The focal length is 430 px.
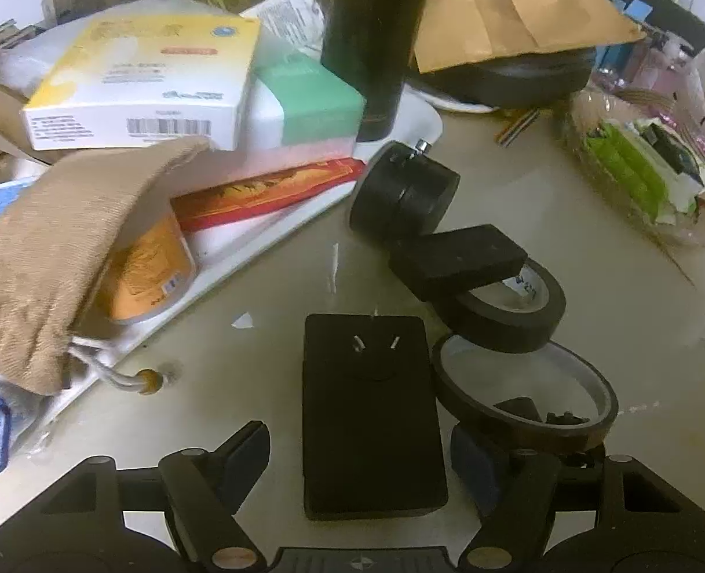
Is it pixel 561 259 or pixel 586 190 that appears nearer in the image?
pixel 561 259

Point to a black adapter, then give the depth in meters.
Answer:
(373,415), 0.160 meters

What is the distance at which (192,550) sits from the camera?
0.199 ft

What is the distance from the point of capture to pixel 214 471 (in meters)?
0.096

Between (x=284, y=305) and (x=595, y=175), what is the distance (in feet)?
0.985

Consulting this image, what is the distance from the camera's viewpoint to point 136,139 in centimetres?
17.5

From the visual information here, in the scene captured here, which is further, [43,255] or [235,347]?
[235,347]

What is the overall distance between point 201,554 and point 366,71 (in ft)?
0.943

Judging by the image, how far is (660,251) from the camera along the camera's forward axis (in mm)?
303

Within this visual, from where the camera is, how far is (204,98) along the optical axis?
0.561 feet

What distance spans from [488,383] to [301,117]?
0.571 ft

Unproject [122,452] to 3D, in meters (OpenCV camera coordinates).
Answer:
(-0.104, 0.071, 0.162)

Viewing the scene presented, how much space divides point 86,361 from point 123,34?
0.182 meters

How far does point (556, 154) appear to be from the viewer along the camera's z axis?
1.177 ft

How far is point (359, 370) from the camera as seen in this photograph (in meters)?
0.170

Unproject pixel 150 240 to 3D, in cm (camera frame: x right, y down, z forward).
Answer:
(-8.5, -2.1, 16.7)

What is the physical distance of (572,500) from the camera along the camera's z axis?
0.262ft

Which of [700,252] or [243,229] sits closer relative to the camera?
[243,229]
